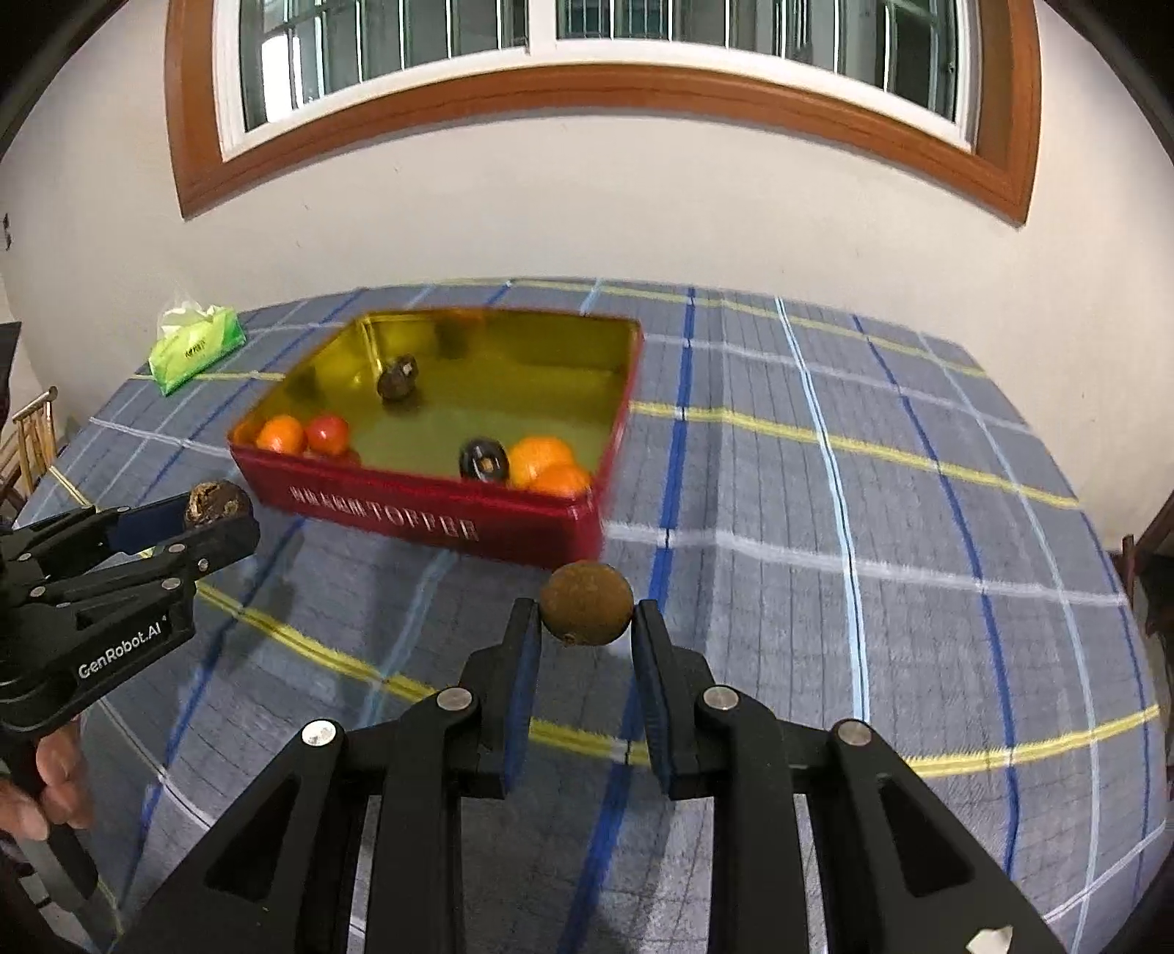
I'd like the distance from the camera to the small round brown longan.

Roughly 112mm

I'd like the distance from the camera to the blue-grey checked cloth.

Roughly 233mm

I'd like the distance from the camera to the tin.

Roughly 201mm

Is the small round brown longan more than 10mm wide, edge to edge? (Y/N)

Y

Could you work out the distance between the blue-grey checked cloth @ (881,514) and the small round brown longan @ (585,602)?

Roughly 218mm

